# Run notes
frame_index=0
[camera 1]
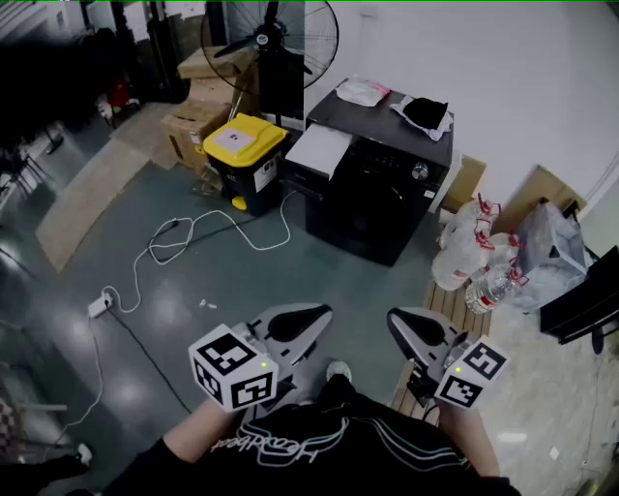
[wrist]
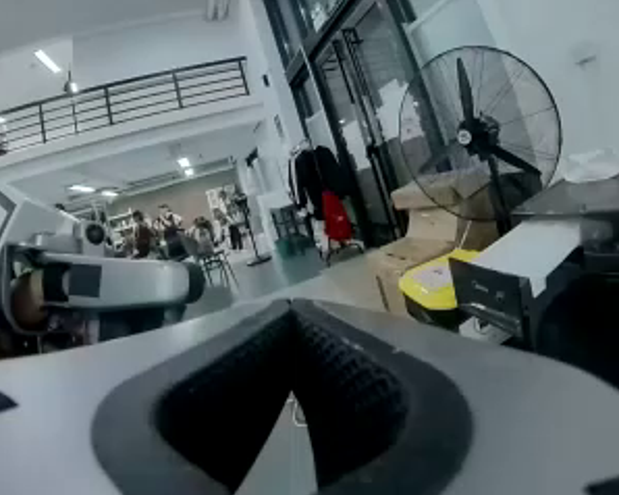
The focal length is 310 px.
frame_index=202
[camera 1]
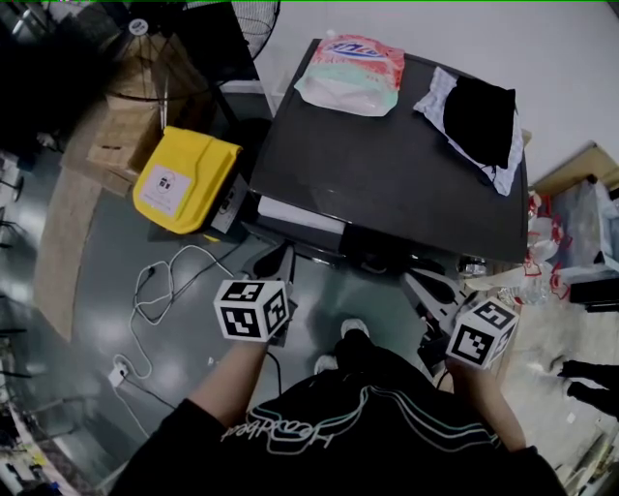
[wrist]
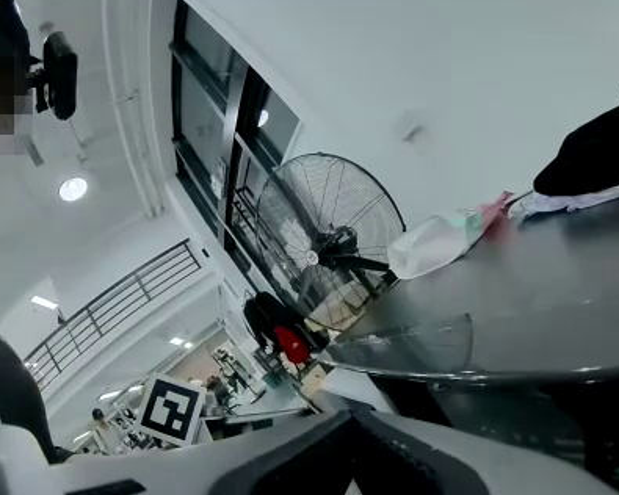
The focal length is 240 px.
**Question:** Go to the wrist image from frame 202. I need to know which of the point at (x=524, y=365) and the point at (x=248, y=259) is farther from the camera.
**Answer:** the point at (x=248, y=259)

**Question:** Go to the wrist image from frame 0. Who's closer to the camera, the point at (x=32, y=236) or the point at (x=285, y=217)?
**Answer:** the point at (x=32, y=236)

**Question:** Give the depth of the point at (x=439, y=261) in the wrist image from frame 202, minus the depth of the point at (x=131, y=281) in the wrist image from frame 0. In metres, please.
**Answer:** 0.18 metres

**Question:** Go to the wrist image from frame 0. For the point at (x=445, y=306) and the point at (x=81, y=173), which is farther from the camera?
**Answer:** the point at (x=81, y=173)

